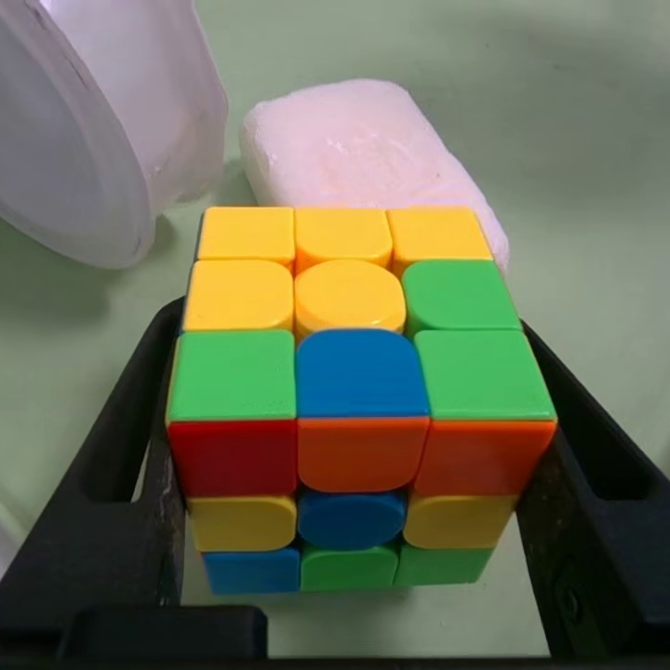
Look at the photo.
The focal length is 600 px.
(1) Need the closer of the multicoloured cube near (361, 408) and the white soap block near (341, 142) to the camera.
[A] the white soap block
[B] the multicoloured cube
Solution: B
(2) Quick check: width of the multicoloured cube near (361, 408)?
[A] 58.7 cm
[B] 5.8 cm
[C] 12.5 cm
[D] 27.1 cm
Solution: B
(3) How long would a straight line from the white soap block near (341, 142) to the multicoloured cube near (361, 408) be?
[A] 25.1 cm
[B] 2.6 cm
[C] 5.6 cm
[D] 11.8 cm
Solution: D
